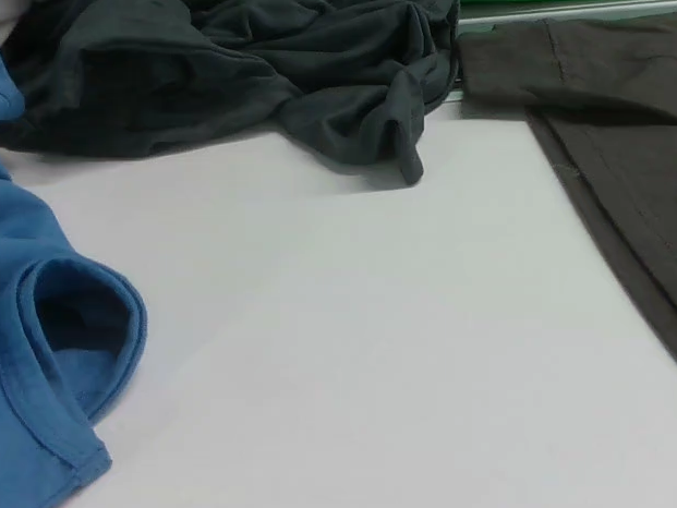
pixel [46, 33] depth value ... 518 millimeters
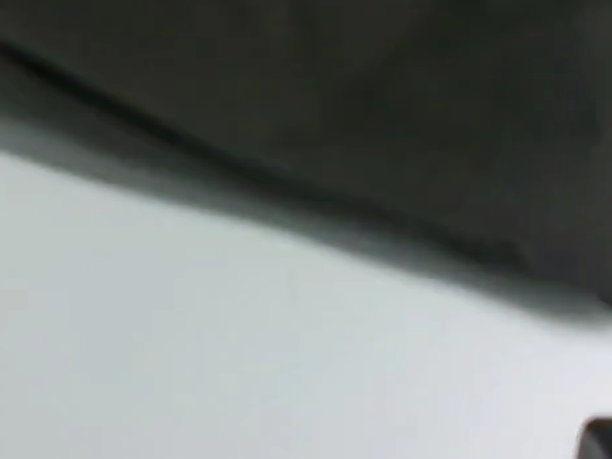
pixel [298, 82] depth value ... 419 millimeters
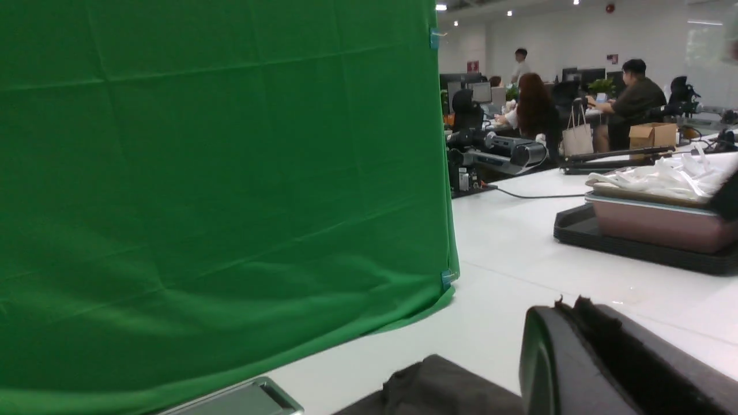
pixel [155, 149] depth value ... 637 millimeters
